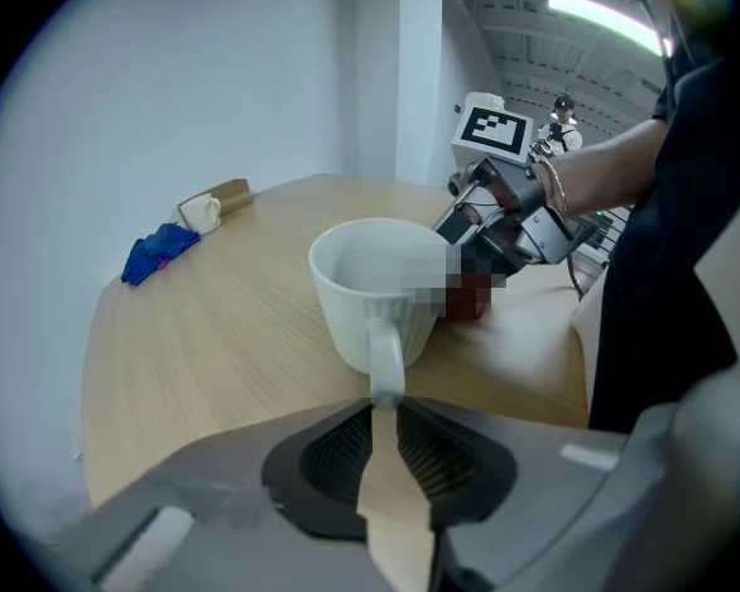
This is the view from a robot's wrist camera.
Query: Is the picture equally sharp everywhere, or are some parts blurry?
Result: Some parts are blurry
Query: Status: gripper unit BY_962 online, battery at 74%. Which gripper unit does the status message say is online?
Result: BY_962
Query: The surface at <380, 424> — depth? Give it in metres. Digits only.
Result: 0.132
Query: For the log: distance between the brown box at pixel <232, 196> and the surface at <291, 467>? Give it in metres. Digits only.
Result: 0.706
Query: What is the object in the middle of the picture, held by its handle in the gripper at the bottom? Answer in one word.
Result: Mug
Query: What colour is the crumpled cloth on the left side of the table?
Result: Blue
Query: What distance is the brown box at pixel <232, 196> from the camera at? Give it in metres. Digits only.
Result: 0.489
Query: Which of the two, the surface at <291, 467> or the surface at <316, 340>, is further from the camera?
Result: surface at <316, 340>
